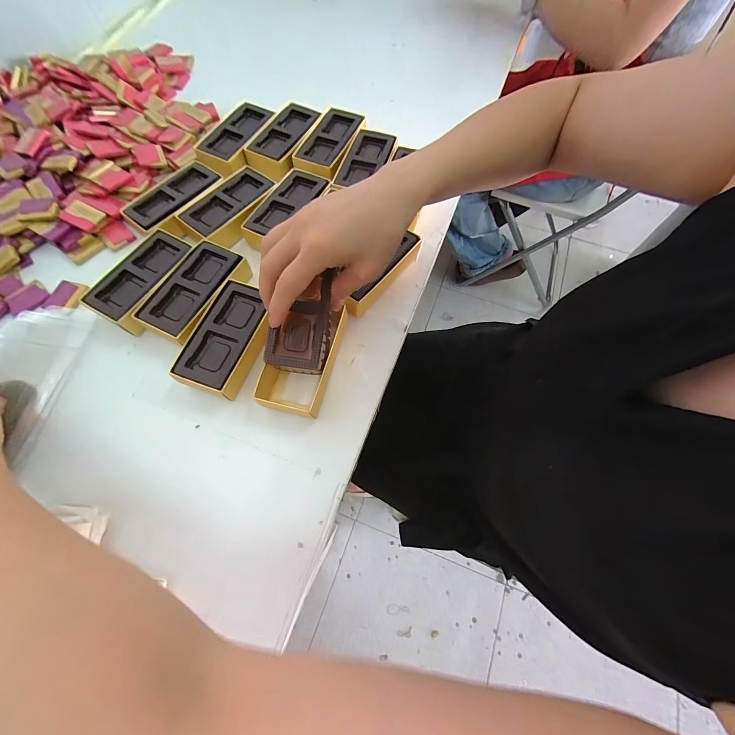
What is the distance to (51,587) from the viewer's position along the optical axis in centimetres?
15.1

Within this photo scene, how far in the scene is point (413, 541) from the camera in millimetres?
477

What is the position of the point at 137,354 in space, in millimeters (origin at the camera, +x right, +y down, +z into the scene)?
(-242, -13, 325)

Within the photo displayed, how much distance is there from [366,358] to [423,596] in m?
0.850

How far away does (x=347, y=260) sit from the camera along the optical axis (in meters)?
0.235

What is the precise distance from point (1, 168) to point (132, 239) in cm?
18.3

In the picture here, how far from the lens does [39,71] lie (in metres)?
0.443

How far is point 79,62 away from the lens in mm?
500

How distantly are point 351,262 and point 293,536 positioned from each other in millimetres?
232

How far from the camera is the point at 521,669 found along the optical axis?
769 mm

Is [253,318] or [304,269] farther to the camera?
[253,318]

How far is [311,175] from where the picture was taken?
38.6 cm

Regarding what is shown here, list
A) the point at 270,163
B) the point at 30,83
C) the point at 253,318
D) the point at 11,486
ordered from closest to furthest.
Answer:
the point at 11,486 → the point at 253,318 → the point at 270,163 → the point at 30,83

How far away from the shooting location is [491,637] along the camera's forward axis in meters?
0.813

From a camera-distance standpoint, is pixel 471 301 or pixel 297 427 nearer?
pixel 297 427

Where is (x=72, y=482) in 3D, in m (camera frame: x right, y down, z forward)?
(-0.258, 0.100, 0.270)

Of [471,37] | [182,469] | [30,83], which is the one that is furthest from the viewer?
[471,37]

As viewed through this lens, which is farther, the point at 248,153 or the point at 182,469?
the point at 248,153

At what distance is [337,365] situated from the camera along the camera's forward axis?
32.3 cm

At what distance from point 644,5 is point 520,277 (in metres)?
0.705

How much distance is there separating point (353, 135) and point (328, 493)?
1.466 feet

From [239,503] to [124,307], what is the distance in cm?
23.6

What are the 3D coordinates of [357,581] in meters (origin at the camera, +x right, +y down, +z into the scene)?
(-0.028, 0.593, 0.854)
